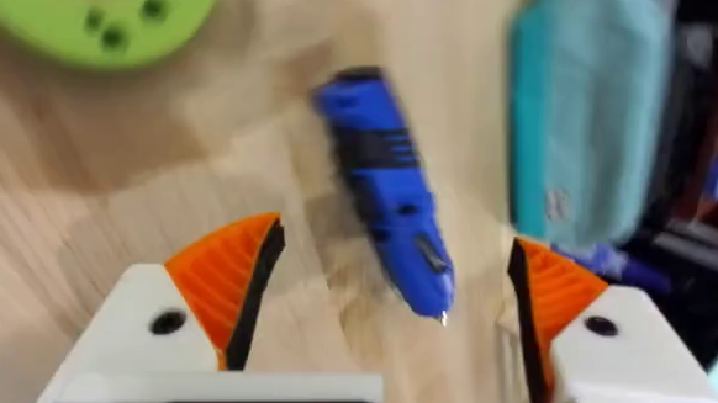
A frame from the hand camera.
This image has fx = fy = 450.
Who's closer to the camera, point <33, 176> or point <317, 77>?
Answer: Point <33, 176> is closer to the camera.
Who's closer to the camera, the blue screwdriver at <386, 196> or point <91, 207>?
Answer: Point <91, 207> is closer to the camera.
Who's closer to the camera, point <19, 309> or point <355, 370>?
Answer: Point <19, 309> is closer to the camera.
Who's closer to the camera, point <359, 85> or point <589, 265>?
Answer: Point <359, 85> is closer to the camera.
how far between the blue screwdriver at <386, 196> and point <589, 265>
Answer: approx 30.4 cm
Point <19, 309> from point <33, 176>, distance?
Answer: Looks like 6.5 cm.
